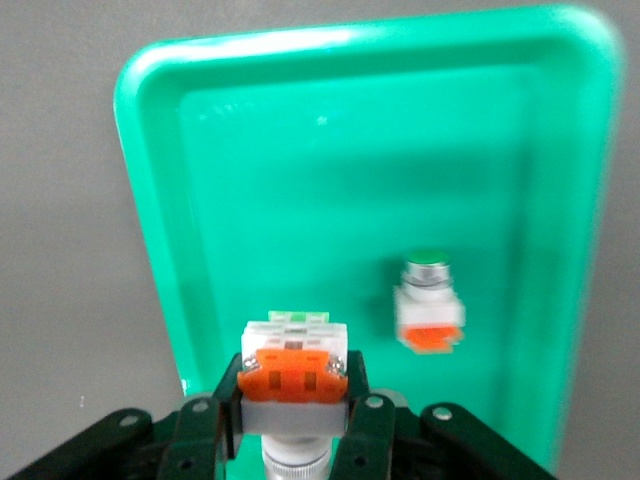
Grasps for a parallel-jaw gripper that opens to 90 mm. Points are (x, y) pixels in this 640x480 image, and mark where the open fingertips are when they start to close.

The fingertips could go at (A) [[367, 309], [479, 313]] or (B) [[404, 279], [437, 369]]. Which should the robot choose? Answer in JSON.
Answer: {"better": "A", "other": "finger_hits_object"}

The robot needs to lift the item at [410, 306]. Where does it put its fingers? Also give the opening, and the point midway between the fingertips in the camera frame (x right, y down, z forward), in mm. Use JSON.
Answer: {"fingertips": [[380, 294], [469, 292]], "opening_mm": 59, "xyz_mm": [69, 33, 261]}

